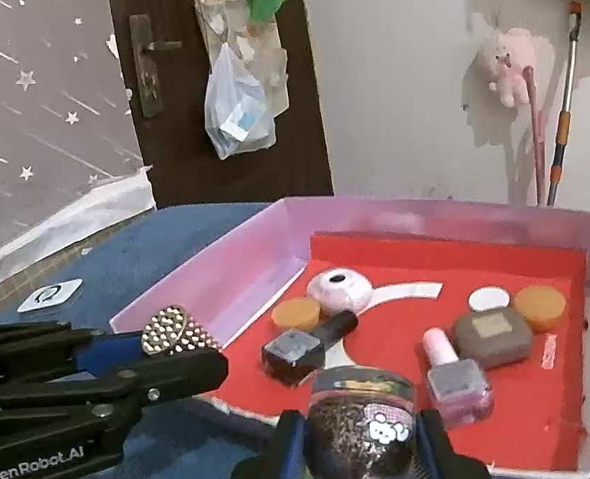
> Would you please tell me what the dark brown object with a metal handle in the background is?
It is a door.
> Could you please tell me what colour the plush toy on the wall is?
The plush toy is pink.
> Report the point-to-point distance between the point at [360, 436] and point [221, 440]. I need it in m.
The 3D distance between the point at [360, 436] and point [221, 440] comes to 0.174 metres.
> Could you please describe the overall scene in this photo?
A black robot gripper reaches towards an open, shallow box holding several small items, including nail polish bottles and round objects. The box rests on a blue fabric surface in a room. Behind it are a door with bags hanging on it and a pale wall with a plush toy.
> Is it point [464, 276] or the point at [360, 436] that's closer to the camera?
Of point [464, 276] and the point at [360, 436], the lower depth value goes to the point at [360, 436].
